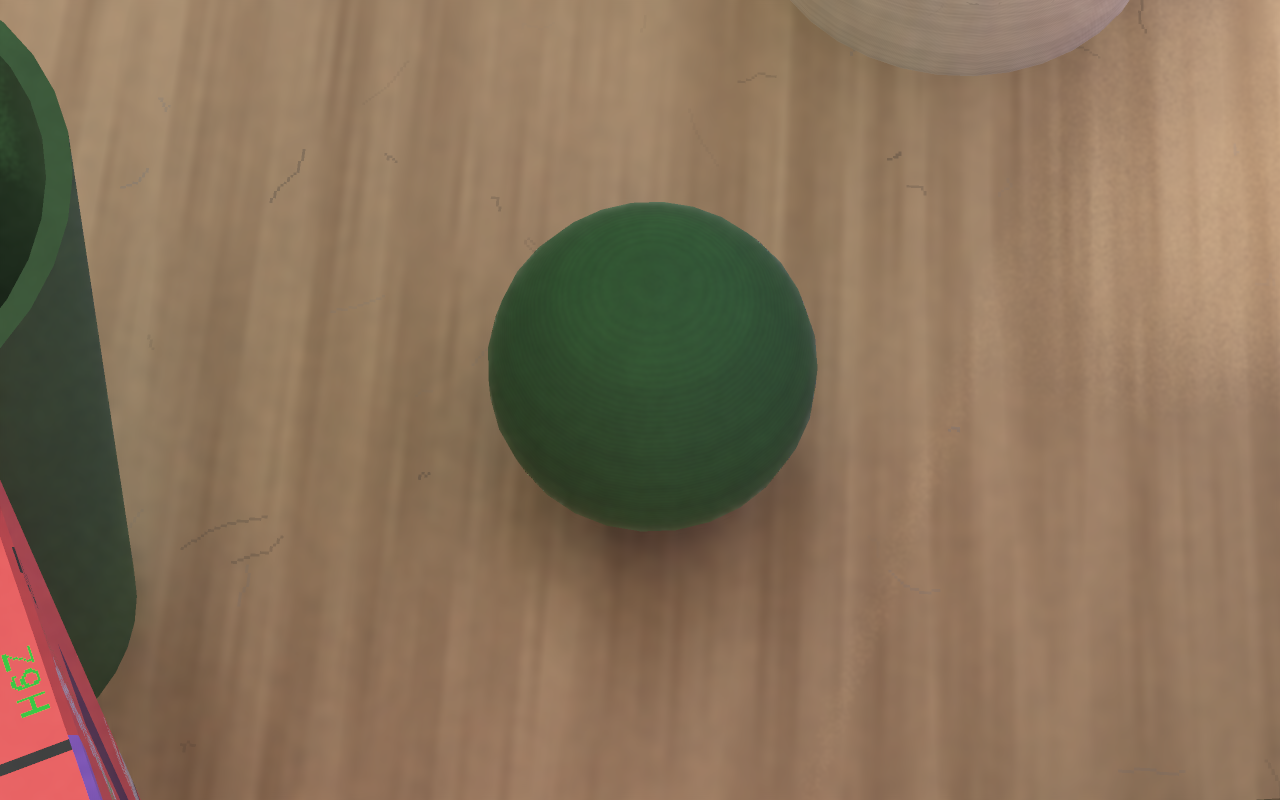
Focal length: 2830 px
> For a two-finger grasp, how wide is the ball?
about 46 millimetres
> What's the depth to the ball?
about 386 millimetres
